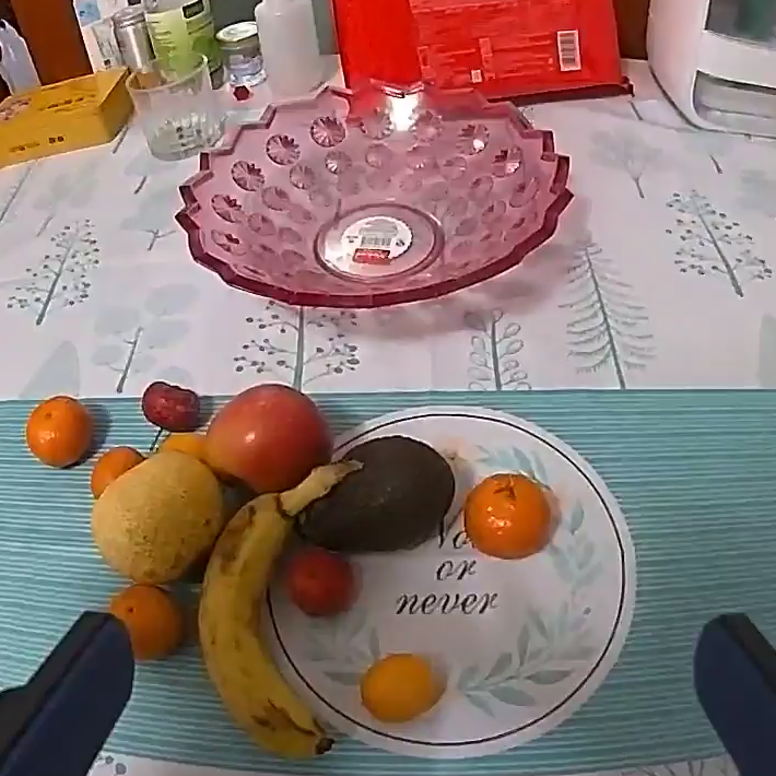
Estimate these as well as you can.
Ranked by vertical place in the image, with rank 1 nearest the top edge, which of the red apple or the banana has the higher-numbered rank?
A) the banana
B) the red apple
A

After a left-right mirror of this image, would the red apple sit in the left or right half?
A) right
B) left
A

Where should a robot be, left or right of the yellow pear, to pull it away from the side edge of the picture it's nearest?
A) left
B) right
B

The banana sits toward which compass direction, east or west, if this photo was taken with the camera level and looking north?
A) east
B) west
B

Measuring each object's horizontal distance from the right edge of the image, which is farther, the dark avocado or the yellow pear?
A) the dark avocado
B) the yellow pear
B

Would the left-right distance between the banana and the dark avocado start shrinking if the banana rolled toward the right of the picture?
A) yes
B) no
A

